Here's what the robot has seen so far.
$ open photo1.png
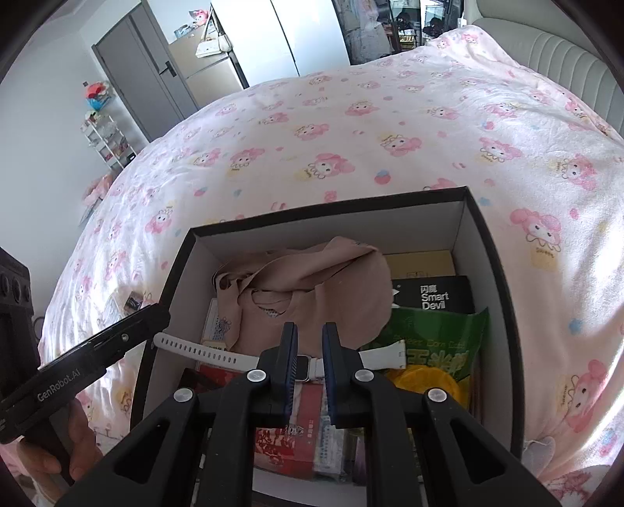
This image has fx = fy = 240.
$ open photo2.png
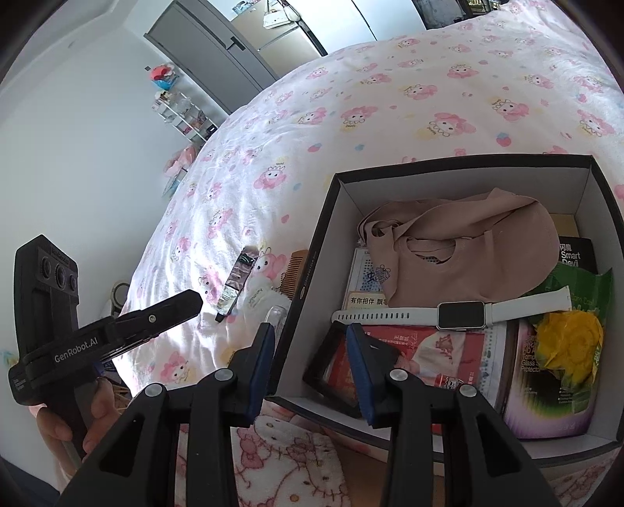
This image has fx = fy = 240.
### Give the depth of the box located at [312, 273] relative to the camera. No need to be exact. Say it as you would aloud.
twenty-two centimetres

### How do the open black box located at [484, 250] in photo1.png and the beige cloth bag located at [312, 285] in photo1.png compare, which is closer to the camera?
the open black box

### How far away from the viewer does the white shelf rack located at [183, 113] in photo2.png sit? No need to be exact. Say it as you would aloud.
one hundred eighty-one centimetres

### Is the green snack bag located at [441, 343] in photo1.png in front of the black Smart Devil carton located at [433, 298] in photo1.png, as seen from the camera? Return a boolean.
true

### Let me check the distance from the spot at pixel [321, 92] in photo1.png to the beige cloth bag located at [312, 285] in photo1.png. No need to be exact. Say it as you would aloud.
seventy-two centimetres

